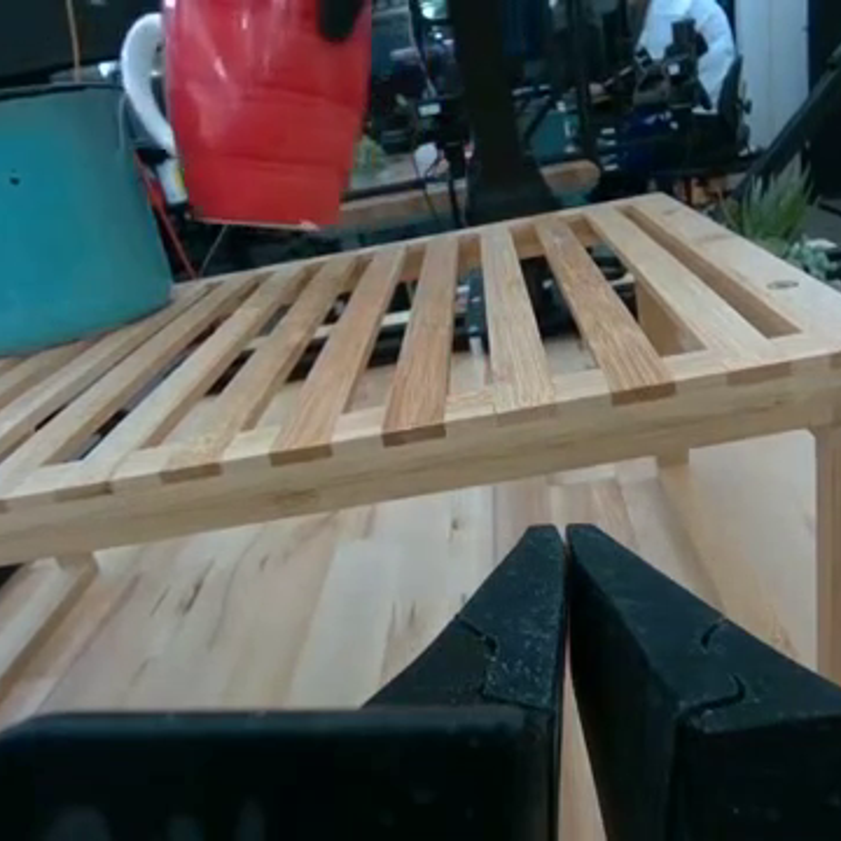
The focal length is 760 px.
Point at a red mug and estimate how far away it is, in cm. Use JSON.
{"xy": [260, 106], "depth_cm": 30.5}
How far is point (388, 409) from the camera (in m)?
0.21
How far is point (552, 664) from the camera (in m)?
0.07
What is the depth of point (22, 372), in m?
0.31
